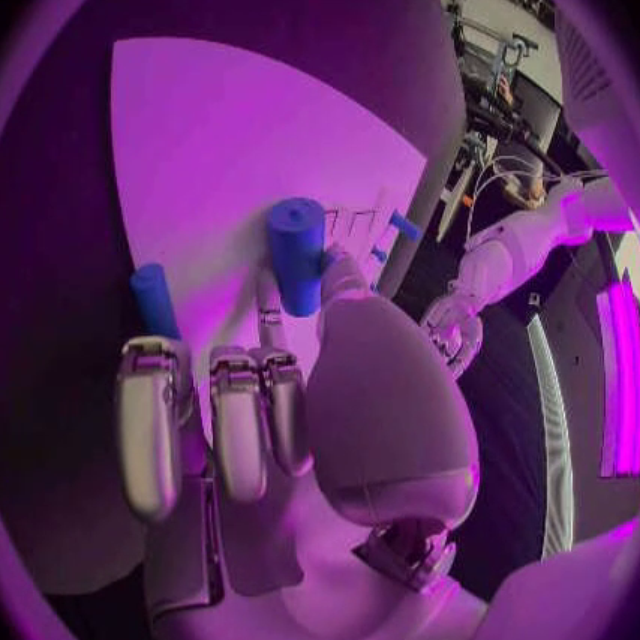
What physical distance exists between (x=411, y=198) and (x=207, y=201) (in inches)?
13.39

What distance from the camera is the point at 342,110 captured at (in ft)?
0.351

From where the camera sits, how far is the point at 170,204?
0.066m

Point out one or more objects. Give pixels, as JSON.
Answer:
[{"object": "blue cylinder", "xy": [297, 254]}]

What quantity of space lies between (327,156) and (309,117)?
1.17 inches

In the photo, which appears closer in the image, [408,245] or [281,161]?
[281,161]

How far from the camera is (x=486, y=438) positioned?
3.249 feet

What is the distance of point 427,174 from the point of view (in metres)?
0.332

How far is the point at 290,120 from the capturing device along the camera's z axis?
0.087 meters

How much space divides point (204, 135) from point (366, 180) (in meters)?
0.152

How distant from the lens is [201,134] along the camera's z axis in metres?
0.060

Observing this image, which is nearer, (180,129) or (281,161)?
(180,129)

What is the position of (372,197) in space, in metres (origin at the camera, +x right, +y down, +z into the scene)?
(0.057, -0.107, 0.201)

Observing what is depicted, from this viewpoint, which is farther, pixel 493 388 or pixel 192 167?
pixel 493 388

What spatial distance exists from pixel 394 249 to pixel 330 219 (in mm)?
316

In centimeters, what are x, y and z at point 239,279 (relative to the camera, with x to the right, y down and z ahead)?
(-5.1, -2.1, 12.1)

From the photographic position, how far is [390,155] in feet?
0.599

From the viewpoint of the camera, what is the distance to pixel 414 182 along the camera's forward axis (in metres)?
0.286
